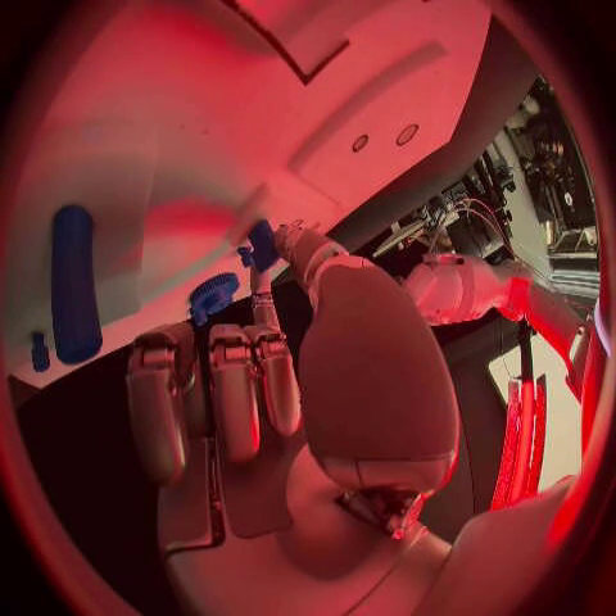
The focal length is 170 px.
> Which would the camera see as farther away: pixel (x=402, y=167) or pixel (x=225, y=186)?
pixel (x=402, y=167)
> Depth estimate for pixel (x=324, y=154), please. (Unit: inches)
3.5
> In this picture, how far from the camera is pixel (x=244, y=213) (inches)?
4.3
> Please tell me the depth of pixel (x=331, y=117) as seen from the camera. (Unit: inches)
2.8
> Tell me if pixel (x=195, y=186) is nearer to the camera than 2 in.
no
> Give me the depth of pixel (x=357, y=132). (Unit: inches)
3.2
